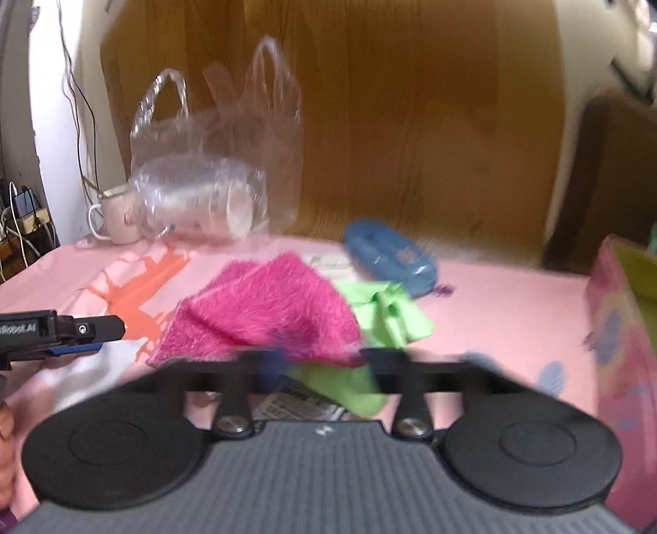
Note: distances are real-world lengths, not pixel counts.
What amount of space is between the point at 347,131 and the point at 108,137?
1.719ft

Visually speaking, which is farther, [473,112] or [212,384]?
[473,112]

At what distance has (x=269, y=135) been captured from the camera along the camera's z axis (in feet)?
1.198

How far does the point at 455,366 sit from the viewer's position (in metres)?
0.080

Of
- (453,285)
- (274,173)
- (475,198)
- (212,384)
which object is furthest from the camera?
(274,173)

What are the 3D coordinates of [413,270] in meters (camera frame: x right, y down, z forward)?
(0.072, 0.007, 0.247)

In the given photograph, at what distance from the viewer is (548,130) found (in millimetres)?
243

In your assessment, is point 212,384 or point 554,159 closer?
point 212,384

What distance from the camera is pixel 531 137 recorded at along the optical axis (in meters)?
0.257

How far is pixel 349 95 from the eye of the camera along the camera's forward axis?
31.2 centimetres

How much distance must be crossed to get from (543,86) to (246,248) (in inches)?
15.07

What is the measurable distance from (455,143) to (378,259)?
164mm

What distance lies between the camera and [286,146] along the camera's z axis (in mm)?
367

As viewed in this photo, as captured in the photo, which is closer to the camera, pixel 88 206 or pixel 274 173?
pixel 274 173

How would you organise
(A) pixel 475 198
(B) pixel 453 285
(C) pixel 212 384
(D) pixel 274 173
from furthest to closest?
(D) pixel 274 173 > (A) pixel 475 198 > (B) pixel 453 285 > (C) pixel 212 384

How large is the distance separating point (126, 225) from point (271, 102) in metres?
0.277

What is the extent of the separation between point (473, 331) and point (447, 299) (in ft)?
0.136

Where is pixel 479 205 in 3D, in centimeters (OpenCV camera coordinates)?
(17.9, -6.8, 32.1)

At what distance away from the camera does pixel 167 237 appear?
365 mm

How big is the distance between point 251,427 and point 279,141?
36.8 centimetres

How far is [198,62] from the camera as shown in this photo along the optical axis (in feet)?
1.125

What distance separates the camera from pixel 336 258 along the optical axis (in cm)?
29.0

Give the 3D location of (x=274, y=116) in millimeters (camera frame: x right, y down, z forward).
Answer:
(-68, -187, 350)
